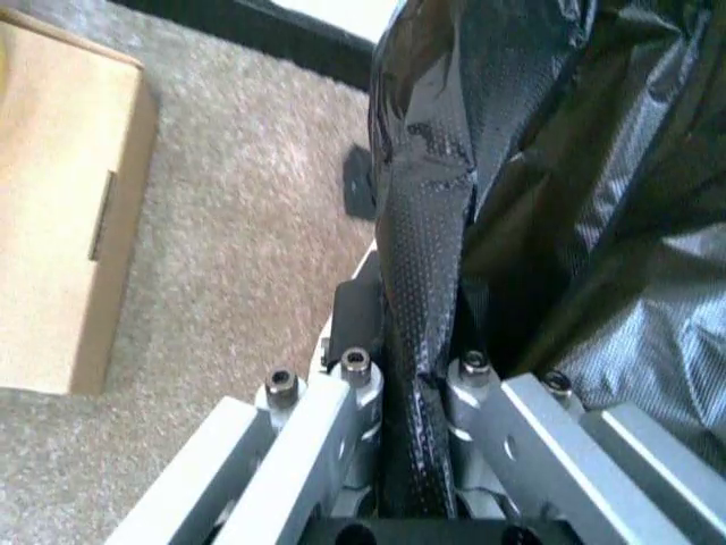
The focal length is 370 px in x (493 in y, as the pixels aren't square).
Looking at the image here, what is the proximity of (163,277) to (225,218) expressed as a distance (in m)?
0.065

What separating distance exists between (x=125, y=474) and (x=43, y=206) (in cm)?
15.7

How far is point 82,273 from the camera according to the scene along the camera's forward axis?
0.245 meters

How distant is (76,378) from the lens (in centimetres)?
24.0

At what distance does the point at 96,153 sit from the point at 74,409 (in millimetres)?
145

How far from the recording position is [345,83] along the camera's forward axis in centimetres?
39.9

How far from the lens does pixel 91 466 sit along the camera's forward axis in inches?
10.71

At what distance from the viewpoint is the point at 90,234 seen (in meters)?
0.251

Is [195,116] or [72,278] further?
[195,116]

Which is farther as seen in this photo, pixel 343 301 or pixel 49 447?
pixel 49 447

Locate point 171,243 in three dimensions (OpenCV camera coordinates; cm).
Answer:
(-16.6, -2.1, 31.8)

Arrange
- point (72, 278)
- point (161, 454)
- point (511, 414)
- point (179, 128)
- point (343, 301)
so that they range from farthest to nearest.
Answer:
point (179, 128), point (161, 454), point (72, 278), point (343, 301), point (511, 414)

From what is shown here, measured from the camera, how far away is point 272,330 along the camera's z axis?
334 mm

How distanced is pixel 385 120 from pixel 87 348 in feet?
0.804

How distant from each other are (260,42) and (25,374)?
11.12 inches

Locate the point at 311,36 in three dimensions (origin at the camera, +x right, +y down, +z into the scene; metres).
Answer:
(-0.049, -0.176, 0.356)

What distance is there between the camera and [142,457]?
0.283 meters

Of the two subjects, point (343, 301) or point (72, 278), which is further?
point (72, 278)

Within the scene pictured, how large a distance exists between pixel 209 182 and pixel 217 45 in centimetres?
10.9

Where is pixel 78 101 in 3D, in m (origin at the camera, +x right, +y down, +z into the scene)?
(-0.205, -0.095, 0.261)

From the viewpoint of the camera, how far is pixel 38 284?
0.236 meters

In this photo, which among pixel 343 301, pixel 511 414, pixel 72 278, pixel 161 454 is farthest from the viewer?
pixel 161 454

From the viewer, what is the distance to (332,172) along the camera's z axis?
0.382m
